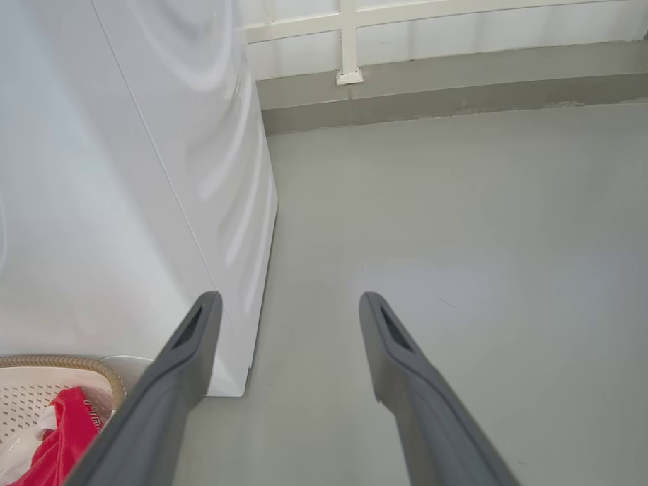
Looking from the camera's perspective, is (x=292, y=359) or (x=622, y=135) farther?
(x=622, y=135)

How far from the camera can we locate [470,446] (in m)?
0.061

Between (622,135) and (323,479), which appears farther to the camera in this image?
(622,135)

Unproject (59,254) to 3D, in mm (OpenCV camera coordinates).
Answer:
(-199, 8, 239)

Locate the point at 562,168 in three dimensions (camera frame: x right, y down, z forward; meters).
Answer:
(0.472, -0.147, 0.761)

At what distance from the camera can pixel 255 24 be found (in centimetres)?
99.4

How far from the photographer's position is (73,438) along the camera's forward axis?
0.305 metres

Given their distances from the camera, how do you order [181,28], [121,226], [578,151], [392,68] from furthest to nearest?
1. [392,68]
2. [578,151]
3. [181,28]
4. [121,226]

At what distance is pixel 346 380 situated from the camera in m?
0.451

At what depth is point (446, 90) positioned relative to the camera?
95.2 centimetres

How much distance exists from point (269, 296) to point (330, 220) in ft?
0.717

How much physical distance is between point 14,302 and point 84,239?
137 millimetres

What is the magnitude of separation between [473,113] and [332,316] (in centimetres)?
73.1

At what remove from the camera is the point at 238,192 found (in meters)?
0.447

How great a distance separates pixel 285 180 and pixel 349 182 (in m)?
0.151

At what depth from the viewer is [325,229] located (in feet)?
2.255

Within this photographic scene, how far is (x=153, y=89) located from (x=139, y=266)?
0.422ft

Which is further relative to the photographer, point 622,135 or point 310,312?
point 622,135

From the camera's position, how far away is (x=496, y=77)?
96.9 cm

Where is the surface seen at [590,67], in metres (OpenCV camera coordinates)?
(0.651, -0.429, 0.953)

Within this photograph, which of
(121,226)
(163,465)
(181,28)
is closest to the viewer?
(163,465)

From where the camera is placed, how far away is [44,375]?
1.145 feet

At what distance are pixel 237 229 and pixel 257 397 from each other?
22.3 centimetres
